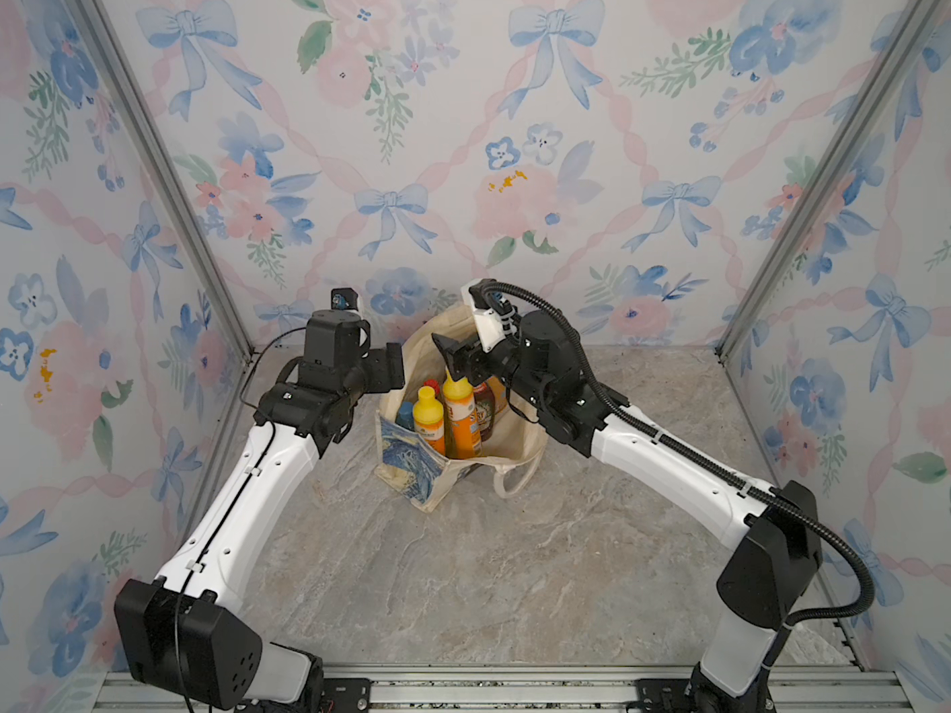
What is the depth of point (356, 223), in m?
1.02
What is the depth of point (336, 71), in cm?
81.3
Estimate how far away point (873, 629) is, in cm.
83.4
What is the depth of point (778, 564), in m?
0.46
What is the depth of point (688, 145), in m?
0.90
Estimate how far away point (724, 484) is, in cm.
49.7
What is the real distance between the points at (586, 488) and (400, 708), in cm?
51.0
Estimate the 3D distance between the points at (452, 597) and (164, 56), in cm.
99.0
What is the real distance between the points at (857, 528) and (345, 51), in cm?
115.2
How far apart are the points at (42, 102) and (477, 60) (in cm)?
61.6
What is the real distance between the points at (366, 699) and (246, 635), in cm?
40.9
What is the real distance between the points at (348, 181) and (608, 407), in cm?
68.5
